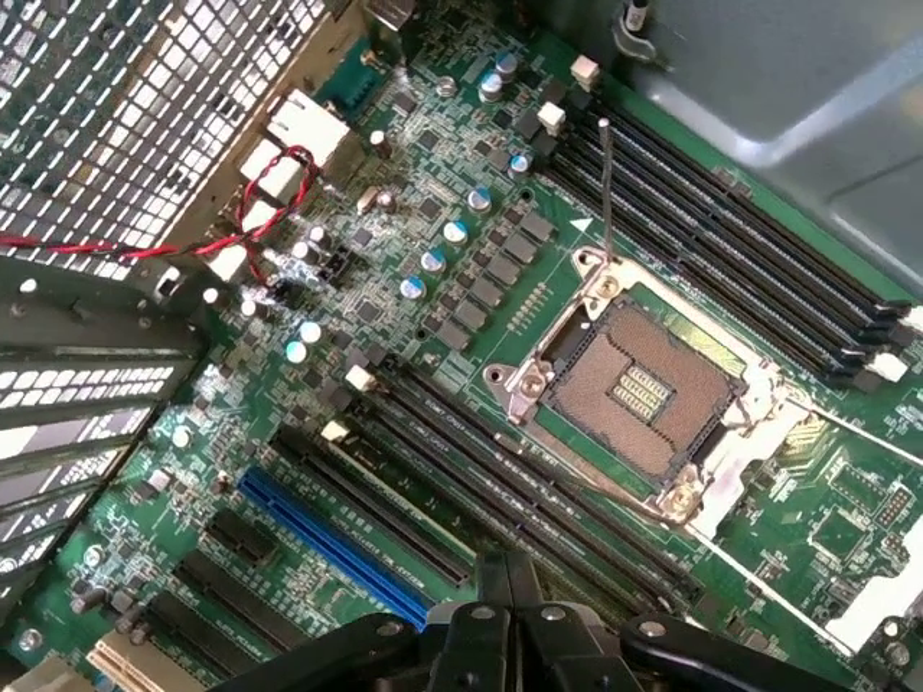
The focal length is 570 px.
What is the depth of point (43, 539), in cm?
21.0
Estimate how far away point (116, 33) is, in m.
0.123
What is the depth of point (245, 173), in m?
0.193
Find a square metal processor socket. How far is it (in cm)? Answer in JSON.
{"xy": [645, 395], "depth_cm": 21.5}
